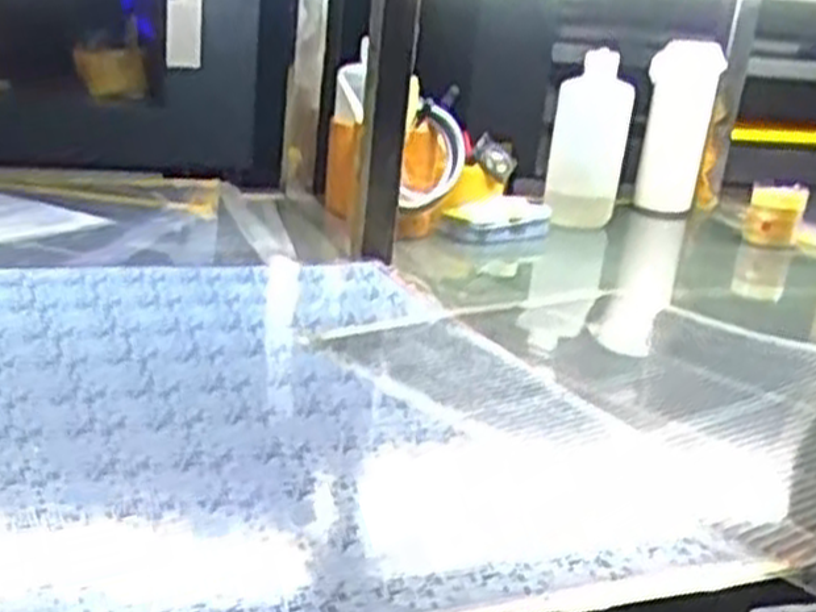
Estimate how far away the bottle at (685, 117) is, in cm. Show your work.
Endpoints: (695, 39), (652, 212)
Physical size ≈ 19.7 cm
Apparent size = √((695 - 652)² + (212 - 39)²) = 178 px
Focal length ≈ 1050 px
Distance from the camera = focal length × physical size / apparent size = 1050 × 19.7 / 178 = 116.2 cm
